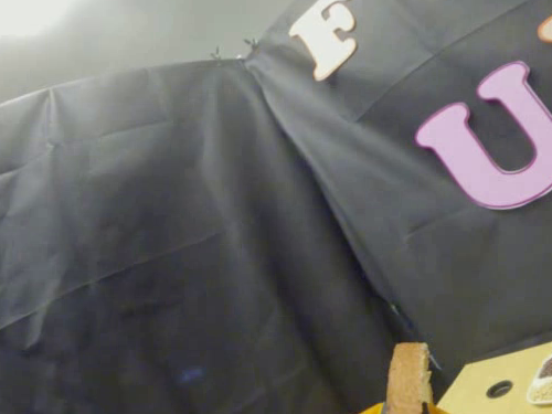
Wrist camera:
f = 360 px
What is the distance between the camera and the point at (117, 237)? [mm] Number only.
Answer: 787
Which is at less depth: the point at (538, 172) or the point at (319, 179)?
Answer: point at (538, 172)
From this vantage point, how far off is the point at (284, 304)? [mm] Number only.
Answer: 849
Now find how far the point at (538, 172) is from the point at (158, 304). [mm] Number only.
Answer: 893
From this vantage point, how far off is the point at (255, 413)? [mm] Number only.
Answer: 656
Distance of the point at (158, 304) from camera < 300 mm?
Answer: no
How much distance separates the camera from the point at (347, 385)? [mm] Number only.
Answer: 767
I'd like to know the distance between the point at (117, 237) and the point at (284, 304). [mm] Number only.
Answer: 442
